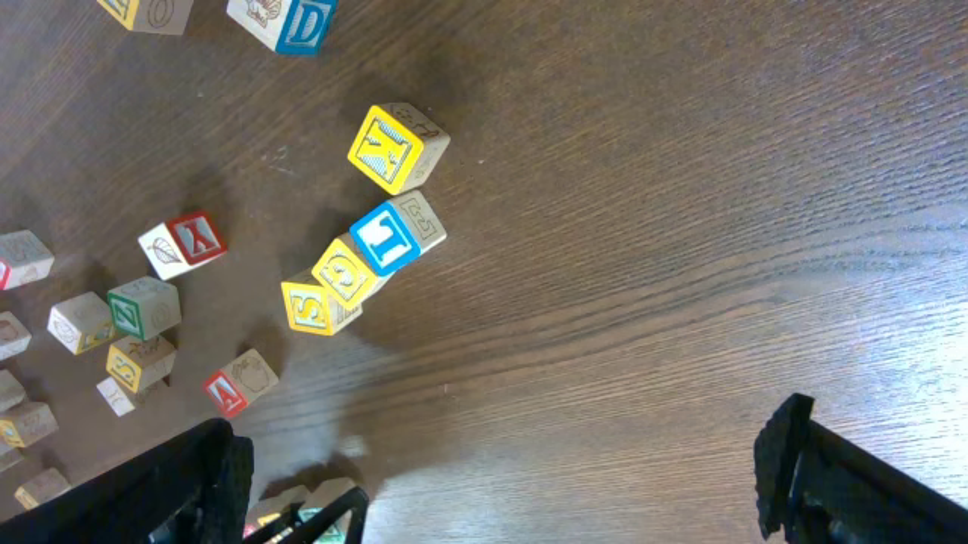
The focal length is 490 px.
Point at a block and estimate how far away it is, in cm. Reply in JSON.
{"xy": [142, 301], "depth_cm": 33.1}
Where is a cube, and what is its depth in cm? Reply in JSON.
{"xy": [183, 244], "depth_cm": 29.8}
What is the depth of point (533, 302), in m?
0.258
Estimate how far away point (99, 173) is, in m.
0.341
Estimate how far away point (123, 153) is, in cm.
32.6
